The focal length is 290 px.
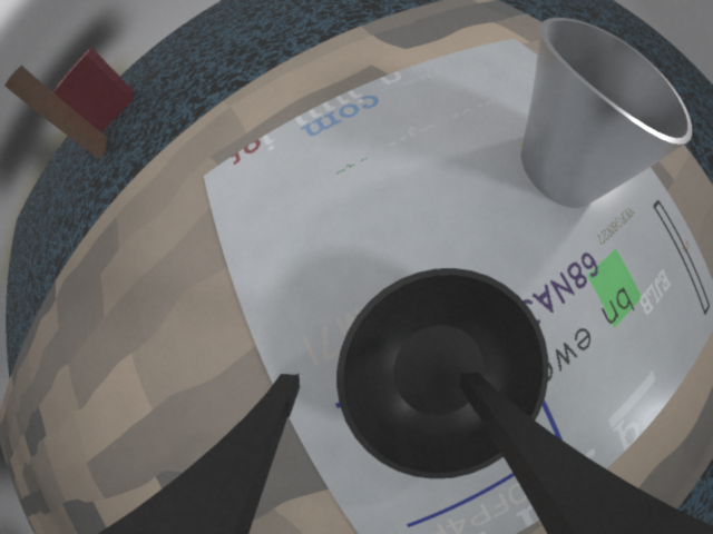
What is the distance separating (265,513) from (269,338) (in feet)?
0.391

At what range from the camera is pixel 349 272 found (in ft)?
0.520

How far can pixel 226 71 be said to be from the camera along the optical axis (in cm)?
151.2

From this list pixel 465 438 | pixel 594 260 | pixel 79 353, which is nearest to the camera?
pixel 465 438

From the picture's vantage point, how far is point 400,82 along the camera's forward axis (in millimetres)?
194

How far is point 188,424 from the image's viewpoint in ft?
0.496

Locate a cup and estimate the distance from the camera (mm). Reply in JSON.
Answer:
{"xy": [589, 127], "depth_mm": 80}

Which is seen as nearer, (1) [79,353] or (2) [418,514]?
(2) [418,514]

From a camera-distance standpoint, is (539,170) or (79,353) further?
(79,353)

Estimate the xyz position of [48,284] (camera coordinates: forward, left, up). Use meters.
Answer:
(1.408, 2.640, -0.148)

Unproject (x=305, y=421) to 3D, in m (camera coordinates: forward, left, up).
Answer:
(0.140, 0.028, -0.085)

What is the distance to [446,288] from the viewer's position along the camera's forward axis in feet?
0.408

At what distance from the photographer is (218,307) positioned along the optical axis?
6.68 inches

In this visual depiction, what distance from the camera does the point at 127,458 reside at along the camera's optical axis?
0.150 meters

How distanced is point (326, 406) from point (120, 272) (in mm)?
221

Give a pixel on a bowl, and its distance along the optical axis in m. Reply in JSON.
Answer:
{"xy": [425, 366], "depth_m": 0.134}

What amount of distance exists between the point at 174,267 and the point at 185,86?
90.25 inches

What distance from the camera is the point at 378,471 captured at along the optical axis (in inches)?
4.93
